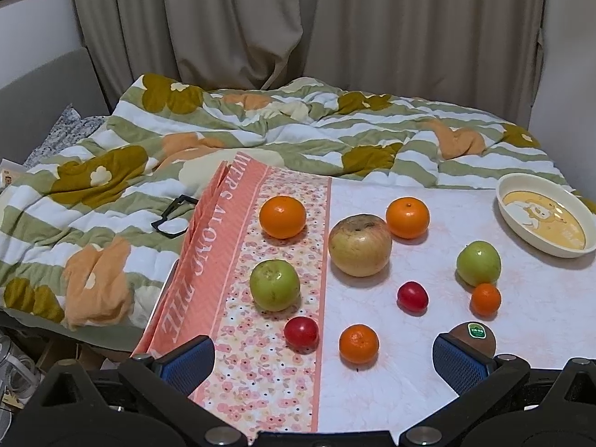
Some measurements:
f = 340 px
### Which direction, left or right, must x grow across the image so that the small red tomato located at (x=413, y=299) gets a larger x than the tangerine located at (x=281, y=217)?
right

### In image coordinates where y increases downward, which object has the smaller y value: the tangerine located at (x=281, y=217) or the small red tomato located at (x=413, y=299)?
the tangerine

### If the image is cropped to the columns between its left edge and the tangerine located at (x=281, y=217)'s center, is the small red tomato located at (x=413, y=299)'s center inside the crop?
no

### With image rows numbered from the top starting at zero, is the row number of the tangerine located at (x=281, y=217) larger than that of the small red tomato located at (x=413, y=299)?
no

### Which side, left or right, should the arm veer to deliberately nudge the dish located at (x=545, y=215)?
right

